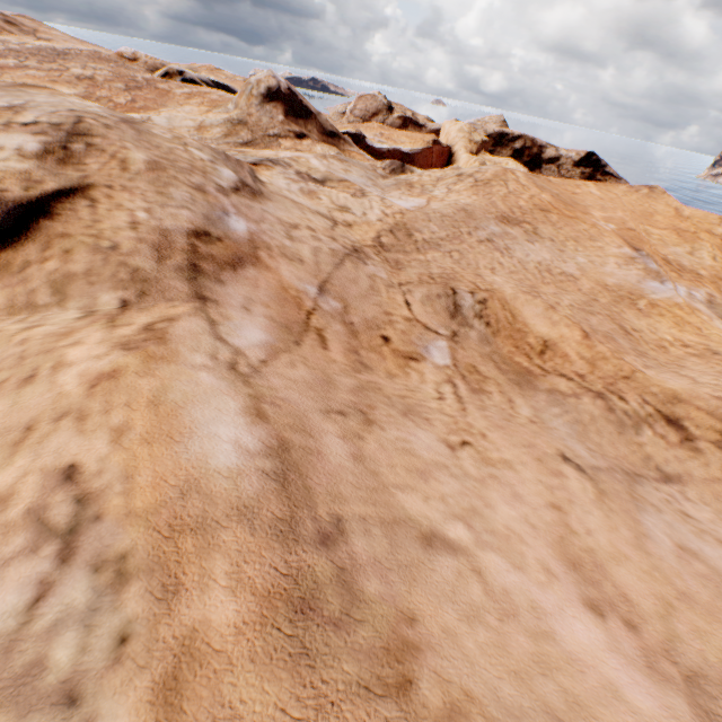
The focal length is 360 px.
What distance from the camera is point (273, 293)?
175 inches

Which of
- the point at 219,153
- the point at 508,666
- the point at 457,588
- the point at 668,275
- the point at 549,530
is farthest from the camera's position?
the point at 668,275

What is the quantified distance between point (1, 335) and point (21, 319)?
385 millimetres

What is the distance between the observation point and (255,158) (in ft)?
30.0

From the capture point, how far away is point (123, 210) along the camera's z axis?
4.19m

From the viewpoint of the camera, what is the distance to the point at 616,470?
13.8 feet

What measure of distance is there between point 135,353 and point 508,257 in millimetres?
8011

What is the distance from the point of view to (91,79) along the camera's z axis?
18047 millimetres

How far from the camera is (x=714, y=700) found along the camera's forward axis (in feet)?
5.91

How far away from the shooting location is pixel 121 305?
3531 millimetres

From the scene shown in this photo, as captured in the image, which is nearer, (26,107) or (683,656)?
(683,656)

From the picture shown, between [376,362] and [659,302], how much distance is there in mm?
7075

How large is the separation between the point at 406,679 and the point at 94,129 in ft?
23.0

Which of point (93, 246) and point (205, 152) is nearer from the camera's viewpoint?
point (93, 246)

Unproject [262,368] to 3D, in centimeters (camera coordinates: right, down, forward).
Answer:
(-87, 6, 319)

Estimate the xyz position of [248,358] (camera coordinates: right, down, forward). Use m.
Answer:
(-1.00, -0.03, 3.21)

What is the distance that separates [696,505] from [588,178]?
58708 millimetres

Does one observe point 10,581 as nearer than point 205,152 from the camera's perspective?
Yes

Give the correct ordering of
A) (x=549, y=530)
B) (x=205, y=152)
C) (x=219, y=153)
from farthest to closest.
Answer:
(x=219, y=153) → (x=205, y=152) → (x=549, y=530)

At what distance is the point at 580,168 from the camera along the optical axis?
49031 millimetres

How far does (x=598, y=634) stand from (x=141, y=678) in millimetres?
2146

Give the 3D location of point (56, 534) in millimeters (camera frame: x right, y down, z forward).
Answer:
(-1443, 822, 1713)

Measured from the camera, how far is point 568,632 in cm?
185
